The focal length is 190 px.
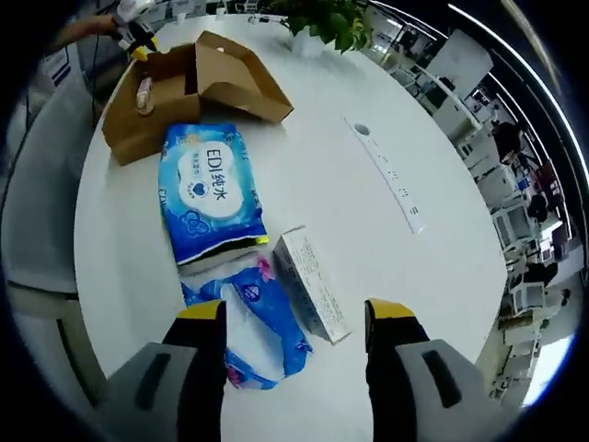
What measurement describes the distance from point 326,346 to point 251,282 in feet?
0.436

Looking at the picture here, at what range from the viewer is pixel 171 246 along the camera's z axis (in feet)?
0.662

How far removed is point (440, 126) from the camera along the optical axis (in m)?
2.016

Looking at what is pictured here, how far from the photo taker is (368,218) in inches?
11.55

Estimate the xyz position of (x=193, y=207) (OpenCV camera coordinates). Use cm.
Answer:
(-10.8, -1.0, 18.5)

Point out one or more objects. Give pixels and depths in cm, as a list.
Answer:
- shoe box (198, 83): 20.1 cm
- small white carton (313, 285): 16.8 cm
- large blue wipes pack (207, 193): 19.7 cm
- small blue soft pack (248, 322): 14.6 cm
- long white strip (386, 170): 35.4 cm

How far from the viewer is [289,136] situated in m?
0.319

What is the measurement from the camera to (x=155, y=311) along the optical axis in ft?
0.542

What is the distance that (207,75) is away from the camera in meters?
0.230

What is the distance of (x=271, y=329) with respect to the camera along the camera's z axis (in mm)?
145

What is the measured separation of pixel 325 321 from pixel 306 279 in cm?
4.4

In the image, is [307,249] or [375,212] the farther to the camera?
[375,212]

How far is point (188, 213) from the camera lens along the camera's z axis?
0.180 m

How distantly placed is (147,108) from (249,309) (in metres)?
0.424

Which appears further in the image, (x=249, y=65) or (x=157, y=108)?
(x=249, y=65)

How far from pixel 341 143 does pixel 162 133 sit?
315 mm

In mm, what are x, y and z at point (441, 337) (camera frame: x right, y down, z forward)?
(280, 231, 239)

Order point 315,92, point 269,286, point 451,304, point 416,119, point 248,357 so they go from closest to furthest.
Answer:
point 248,357
point 269,286
point 451,304
point 315,92
point 416,119
